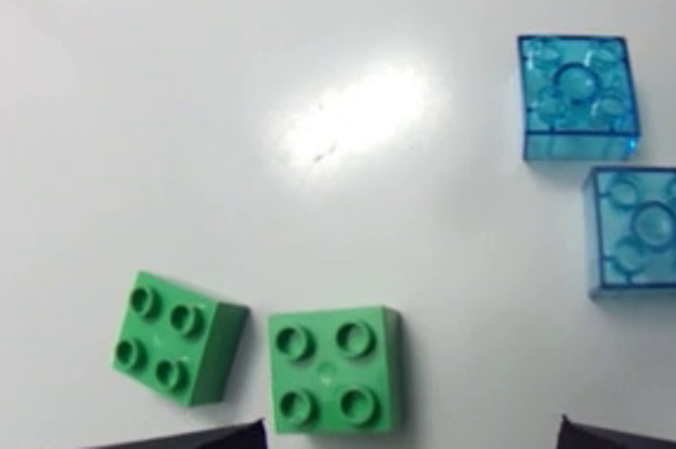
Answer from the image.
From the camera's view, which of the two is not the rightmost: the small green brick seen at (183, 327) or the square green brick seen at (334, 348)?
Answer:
the small green brick
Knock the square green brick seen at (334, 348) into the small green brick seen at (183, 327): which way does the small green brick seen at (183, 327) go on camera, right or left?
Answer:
left
